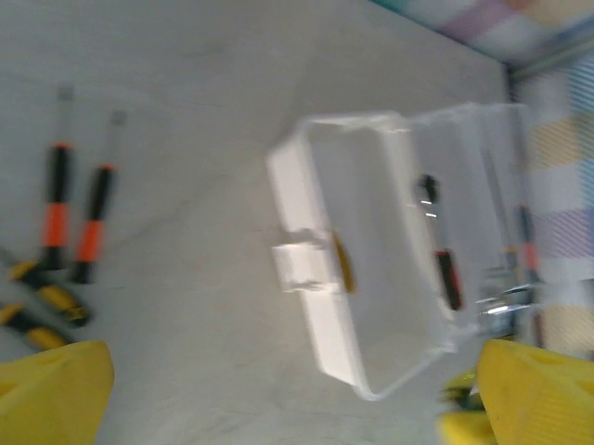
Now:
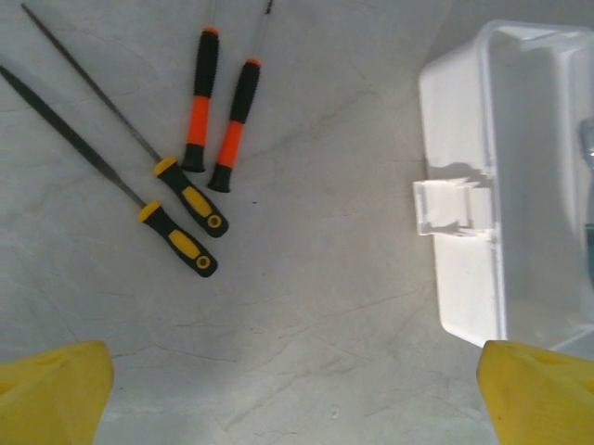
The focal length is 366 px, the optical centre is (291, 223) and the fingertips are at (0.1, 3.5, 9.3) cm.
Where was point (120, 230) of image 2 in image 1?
out of view
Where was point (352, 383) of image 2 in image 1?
[240, 440]
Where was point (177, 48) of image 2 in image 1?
[29, 164]
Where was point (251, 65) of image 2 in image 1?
[105, 169]
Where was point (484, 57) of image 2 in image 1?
[303, 145]
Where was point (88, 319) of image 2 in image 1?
out of view
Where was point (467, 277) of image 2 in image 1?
[327, 325]
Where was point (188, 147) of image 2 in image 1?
[46, 250]
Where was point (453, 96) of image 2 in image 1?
[290, 176]
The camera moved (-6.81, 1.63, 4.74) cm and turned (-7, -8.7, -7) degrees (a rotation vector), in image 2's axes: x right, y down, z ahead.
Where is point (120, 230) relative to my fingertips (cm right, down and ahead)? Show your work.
Match in image 1: out of view, so can't triangulate
Depth by eye: about 23.1 cm
Right of the camera = (x - centre x) * depth / focal length = (120 - 291) * 23.1 / 366 = -10.8 cm
Down from the camera = (y - centre y) * depth / focal length = (230 - 223) * 23.1 / 366 = 0.4 cm
Offset = (right, down, depth) - fingertips = (-10.8, 0.4, 23.1) - (0.1, 3.5, 9.3) = (-10.9, -3.1, 13.8) cm
Would the fingertips close on that exact spot? no
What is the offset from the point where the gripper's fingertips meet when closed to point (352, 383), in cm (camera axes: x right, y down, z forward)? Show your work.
Match in image 1: (240, 440)
Lens distortion: small
Corrected for the turn = (240, 440) rotated by (7, 8.7, 7) degrees = (276, 377)
Disparity in x = 276 - 352 = -76 px
Pixels from centre = 276 - 291 = -15 px
Depth = (focal length * move right - pixels from centre * move ahead) / disparity = (366 * (-6.81) - (-15) * 4.74) / (-76) = (-2492.46 - (-71.1)) / (-76) = -2421.36 / (-76) = 31.9 cm
Right of the camera = (x - centre x) * depth / focal length = (352 - 291) * 31.9 / 366 = 5.3 cm
Down from the camera = (y - centre y) * depth / focal length = (383 - 223) * 31.9 / 366 = 13.9 cm
Offset = (right, down, depth) - fingertips = (5.3, 13.9, 31.9) - (0.1, 3.5, 9.3) = (5.2, 10.4, 22.6) cm
Would the fingertips close on that exact spot? no
